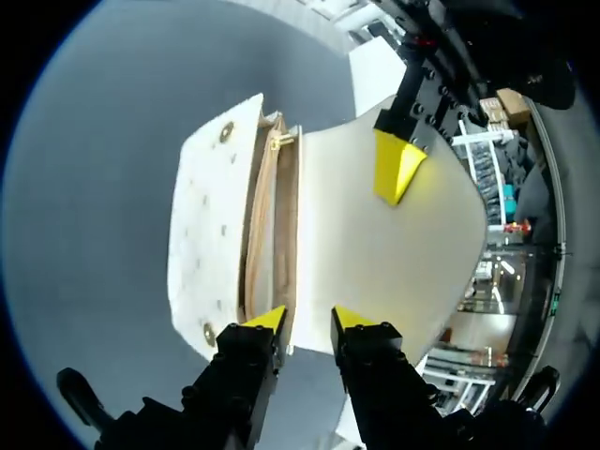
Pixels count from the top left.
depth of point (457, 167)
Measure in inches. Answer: 2.9 inches
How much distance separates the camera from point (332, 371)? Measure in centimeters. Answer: 38.7 centimeters
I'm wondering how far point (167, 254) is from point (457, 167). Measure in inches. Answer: 10.8 inches
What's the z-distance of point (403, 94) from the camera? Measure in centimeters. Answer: 7.3 centimeters
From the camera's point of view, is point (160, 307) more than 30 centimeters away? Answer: no
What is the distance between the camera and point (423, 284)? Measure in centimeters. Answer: 9.1 centimeters
